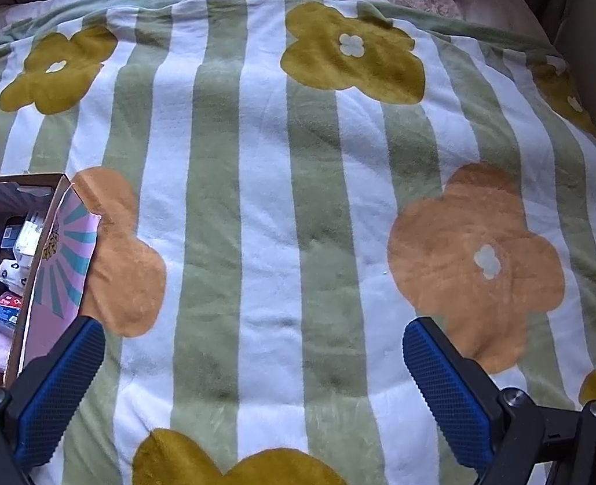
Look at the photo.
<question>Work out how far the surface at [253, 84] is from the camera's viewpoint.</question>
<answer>around 19.0 in</answer>
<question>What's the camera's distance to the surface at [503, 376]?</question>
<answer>around 14.1 in</answer>
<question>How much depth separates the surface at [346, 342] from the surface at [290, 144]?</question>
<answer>around 3.3 in</answer>
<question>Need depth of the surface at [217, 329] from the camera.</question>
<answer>around 15.1 in</answer>
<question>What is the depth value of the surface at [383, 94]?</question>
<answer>around 19.8 in</answer>
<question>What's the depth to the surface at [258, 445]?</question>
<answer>around 12.5 in</answer>
